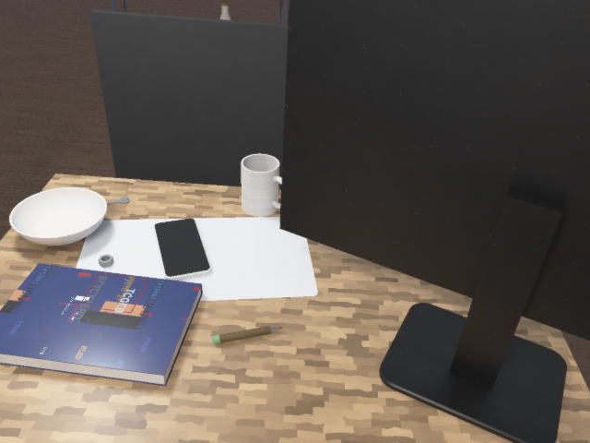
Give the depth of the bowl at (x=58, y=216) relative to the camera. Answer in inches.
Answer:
37.0 inches
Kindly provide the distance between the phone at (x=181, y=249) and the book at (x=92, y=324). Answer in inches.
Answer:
7.8 inches
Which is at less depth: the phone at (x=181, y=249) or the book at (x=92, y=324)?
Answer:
The book
